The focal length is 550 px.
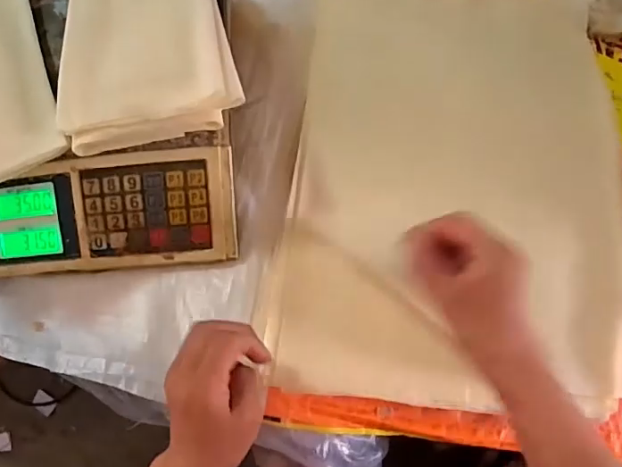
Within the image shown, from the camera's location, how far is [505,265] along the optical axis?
0.338 m

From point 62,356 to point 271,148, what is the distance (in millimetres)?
270

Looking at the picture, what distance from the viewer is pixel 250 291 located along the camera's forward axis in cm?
46.3

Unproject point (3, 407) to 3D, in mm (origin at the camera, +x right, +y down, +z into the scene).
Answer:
(-597, 317, 902)

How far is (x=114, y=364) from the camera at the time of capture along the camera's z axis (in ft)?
1.416

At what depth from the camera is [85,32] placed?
401mm

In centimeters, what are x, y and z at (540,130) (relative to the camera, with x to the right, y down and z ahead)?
(22.6, -10.8, 51.0)

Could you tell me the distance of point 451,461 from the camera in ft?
2.612

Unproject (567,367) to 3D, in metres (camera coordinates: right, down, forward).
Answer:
(0.229, 0.114, 0.442)

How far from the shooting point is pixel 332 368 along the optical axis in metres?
0.435

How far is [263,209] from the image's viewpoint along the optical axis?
0.493 metres

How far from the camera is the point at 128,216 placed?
439 mm

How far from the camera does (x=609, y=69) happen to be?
1.985 ft
